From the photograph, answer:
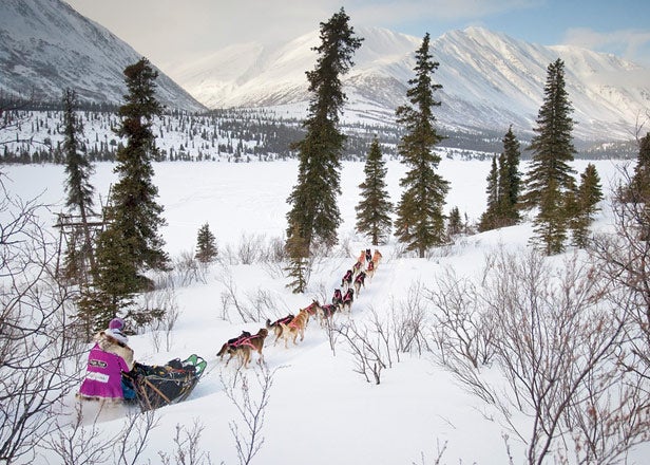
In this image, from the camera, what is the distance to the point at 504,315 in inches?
201

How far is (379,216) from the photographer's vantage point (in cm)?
2762

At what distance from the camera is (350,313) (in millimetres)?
11070

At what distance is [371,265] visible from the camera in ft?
48.2

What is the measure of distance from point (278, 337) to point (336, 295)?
275cm

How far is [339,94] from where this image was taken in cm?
1688

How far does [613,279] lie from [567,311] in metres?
0.51

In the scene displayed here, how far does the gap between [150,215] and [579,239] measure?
19.0 m

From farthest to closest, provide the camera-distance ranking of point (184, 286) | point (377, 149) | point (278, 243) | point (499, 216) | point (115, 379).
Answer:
point (499, 216)
point (377, 149)
point (278, 243)
point (184, 286)
point (115, 379)

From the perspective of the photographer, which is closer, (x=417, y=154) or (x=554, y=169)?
(x=417, y=154)

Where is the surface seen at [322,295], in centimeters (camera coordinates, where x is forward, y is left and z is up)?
(1285, 9, -225)

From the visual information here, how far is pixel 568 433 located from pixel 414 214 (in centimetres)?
1484

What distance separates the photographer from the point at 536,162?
85.9ft

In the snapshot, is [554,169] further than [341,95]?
Yes

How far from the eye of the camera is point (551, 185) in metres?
16.3

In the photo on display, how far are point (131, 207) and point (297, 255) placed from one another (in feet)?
27.7

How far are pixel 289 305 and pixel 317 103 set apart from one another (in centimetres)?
976

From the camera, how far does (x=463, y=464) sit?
3.34 meters

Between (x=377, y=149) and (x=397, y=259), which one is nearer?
(x=397, y=259)

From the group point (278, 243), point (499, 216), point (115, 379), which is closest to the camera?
point (115, 379)

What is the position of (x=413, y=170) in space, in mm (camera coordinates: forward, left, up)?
(18188, -4476, 3136)

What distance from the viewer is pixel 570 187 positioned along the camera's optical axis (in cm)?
2003

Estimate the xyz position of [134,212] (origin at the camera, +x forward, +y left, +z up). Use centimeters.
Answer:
(1598, 850, 87)
